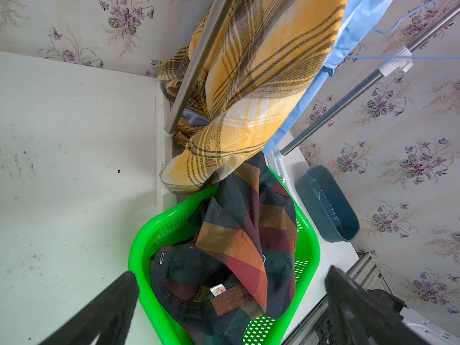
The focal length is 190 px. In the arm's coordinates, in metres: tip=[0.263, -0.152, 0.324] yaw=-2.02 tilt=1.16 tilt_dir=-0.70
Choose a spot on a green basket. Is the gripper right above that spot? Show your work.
Green basket: at (166, 229)
Going straight down, the gripper lands at: (150, 303)
Gap right in the picture ≈ 0.007 m
Gap up in the picture ≈ 0.102 m
Picture right, in the arm's axes = (cos(yaw), sin(yaw)) = (cos(-2.02), sin(-2.02)) = (-0.434, -0.901)
Picture up, in the arm's axes = (-sin(yaw), cos(yaw)) = (0.901, -0.434)
Move = gap right * picture right + gap up * picture up = 0.007 * (-0.434, -0.901) + 0.102 * (0.901, -0.434) = (0.089, -0.051) m
Goal = tip + move = (0.263, -0.152) + (0.089, -0.051) = (0.352, -0.203) m
Distance to move = sqrt(0.089^2 + (-0.051)^2) = 0.103 m
Lined up (within 0.02 m)? 0.103 >= 0.02, so no
